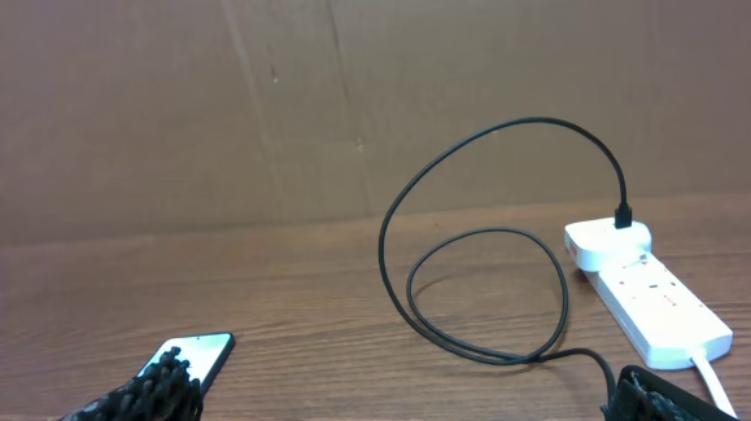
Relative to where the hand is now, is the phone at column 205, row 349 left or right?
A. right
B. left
B.
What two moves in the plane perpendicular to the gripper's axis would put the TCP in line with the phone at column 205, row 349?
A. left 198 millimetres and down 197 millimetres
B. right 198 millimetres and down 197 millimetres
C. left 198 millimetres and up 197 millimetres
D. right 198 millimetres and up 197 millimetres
A.
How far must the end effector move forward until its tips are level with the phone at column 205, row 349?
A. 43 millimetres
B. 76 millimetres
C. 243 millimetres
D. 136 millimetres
C.
